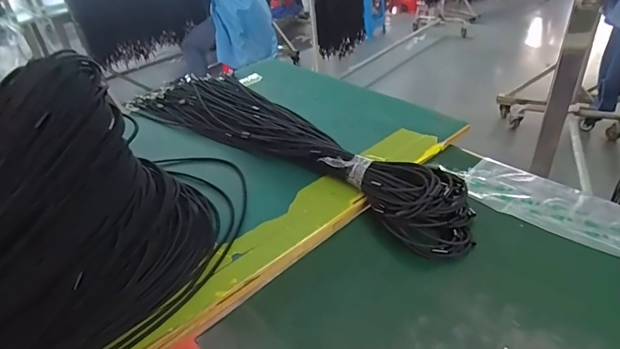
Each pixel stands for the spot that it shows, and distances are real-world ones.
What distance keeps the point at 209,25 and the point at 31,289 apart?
245.8 cm

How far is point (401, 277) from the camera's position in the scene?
49.0cm

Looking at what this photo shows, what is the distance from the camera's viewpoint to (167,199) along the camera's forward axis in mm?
516

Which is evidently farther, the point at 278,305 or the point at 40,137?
the point at 278,305

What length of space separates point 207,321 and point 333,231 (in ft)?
0.634

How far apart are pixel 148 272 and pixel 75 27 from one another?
2.105 metres

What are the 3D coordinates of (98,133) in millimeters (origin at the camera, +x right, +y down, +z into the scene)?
(-220, -42, 417)

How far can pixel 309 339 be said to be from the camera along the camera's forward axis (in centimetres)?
43.6

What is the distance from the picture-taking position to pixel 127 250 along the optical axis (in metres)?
0.448

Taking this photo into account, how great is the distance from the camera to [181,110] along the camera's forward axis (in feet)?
2.695

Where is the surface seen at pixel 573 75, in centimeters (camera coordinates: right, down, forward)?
(49.0, -18.4, 74.4)

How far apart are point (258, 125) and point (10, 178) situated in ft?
1.377

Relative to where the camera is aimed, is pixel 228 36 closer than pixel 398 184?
No

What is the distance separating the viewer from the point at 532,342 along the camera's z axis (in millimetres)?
389

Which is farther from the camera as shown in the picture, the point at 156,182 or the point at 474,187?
the point at 474,187

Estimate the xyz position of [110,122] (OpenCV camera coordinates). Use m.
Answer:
(-0.217, -0.057, 0.436)

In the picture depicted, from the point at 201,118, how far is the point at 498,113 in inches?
70.12

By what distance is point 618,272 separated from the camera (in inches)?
23.01

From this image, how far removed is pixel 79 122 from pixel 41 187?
0.242 feet

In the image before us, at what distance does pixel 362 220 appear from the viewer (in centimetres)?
55.5

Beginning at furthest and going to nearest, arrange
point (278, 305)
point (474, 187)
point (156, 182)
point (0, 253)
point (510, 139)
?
point (510, 139) > point (474, 187) > point (156, 182) > point (278, 305) > point (0, 253)

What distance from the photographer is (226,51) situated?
92.14 inches

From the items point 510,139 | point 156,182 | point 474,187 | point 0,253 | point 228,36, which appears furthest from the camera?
point 228,36
